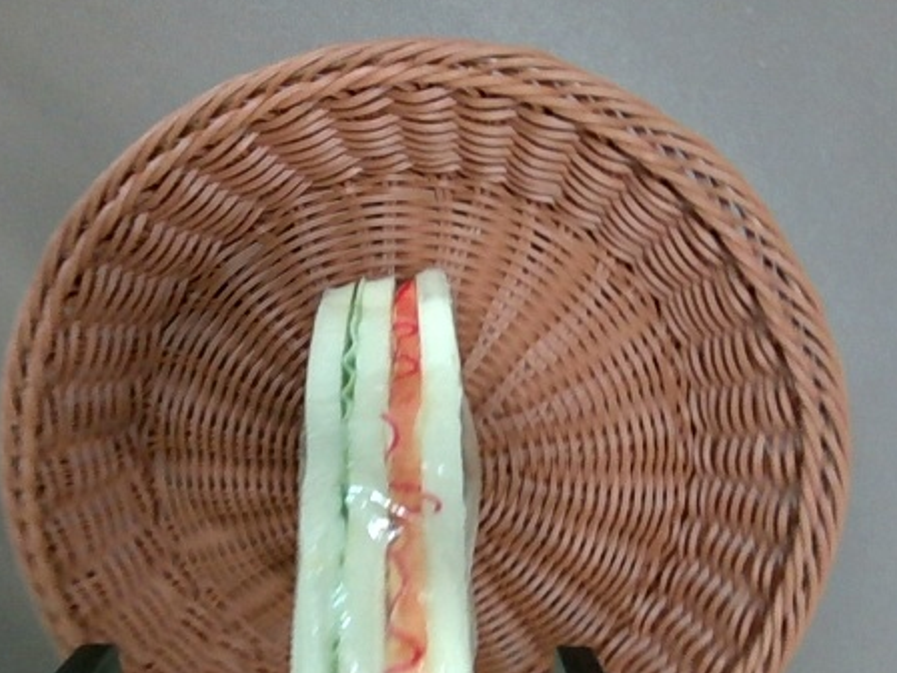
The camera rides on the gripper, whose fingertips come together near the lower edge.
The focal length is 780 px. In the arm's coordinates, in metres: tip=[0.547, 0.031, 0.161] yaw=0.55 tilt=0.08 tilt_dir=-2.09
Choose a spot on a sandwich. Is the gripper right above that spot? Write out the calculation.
Sandwich: at (385, 521)
Where the gripper would land: (371, 551)
Gap right in the image ~ 0.003 m
Gap up in the image ~ 0.006 m
Image right, in the arm's axes = (cos(yaw), sin(yaw)) = (cos(0.55), sin(0.55)) = (0.853, 0.523)
Image up, in the arm's axes = (-sin(yaw), cos(yaw)) = (-0.523, 0.853)
Move = gap right * image right + gap up * image up = 0.003 * (0.853, 0.523) + 0.006 * (-0.523, 0.853) = (-0.001, 0.007) m
New position = tip + move = (0.547, 0.031) + (-0.001, 0.007) = (0.546, 0.038) m
Distance to move = sqrt((-0.001)**2 + 0.007**2) = 0.007 m
Lined up (within 0.02 m)? 0.007 < 0.02, so yes
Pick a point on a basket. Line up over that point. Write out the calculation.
Basket: at (155, 323)
Where the gripper would land: (371, 551)
Gap right in the image ~ -0.092 m
Gap up in the image ~ 0.059 m
Image right, in the arm's axes = (cos(yaw), sin(yaw)) = (cos(0.55), sin(0.55)) = (0.853, 0.523)
Image up, in the arm's axes = (-sin(yaw), cos(yaw)) = (-0.523, 0.853)
Move = gap right * image right + gap up * image up = -0.092 * (0.853, 0.523) + 0.059 * (-0.523, 0.853) = (-0.109, 0.002) m
New position = tip + move = (0.547, 0.031) + (-0.109, 0.002) = (0.438, 0.033) m
Distance to move = sqrt((-0.109)**2 + 0.002**2) = 0.109 m
Already lined up (within 0.02 m)? 0.109 >= 0.02, so no
